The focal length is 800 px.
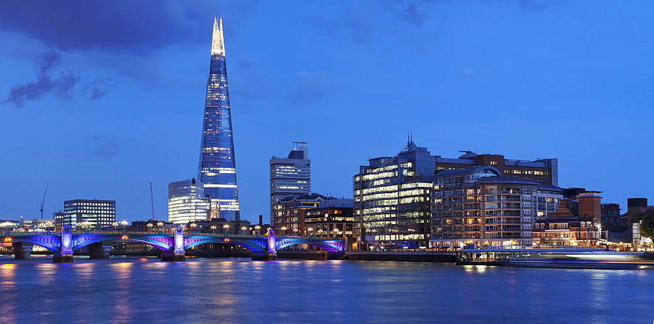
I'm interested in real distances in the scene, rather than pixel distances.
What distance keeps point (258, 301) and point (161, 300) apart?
9.13 m

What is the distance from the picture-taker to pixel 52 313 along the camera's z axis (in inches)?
2482

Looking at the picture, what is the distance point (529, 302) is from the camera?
231 feet

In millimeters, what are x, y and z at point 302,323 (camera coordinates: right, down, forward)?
(-1684, 11071, 55219)

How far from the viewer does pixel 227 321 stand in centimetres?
5684

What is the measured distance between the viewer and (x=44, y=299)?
7481cm

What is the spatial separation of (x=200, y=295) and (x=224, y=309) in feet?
47.0

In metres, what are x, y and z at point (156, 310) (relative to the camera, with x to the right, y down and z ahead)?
(-13.59, 11.87, 64.12)

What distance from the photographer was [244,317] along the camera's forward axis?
5950 centimetres

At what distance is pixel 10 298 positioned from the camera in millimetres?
75875

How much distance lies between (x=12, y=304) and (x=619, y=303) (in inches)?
2071

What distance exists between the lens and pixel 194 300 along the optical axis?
72688 millimetres

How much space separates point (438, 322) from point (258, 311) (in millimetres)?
15062

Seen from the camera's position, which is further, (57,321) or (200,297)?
(200,297)

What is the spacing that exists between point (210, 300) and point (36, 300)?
1623 centimetres

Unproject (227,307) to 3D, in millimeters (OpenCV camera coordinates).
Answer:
(-8279, 12079, 66750)

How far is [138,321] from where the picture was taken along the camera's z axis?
56531 mm

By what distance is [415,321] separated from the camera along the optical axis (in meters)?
56.6

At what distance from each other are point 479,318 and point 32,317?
33049mm

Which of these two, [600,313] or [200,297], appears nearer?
[600,313]
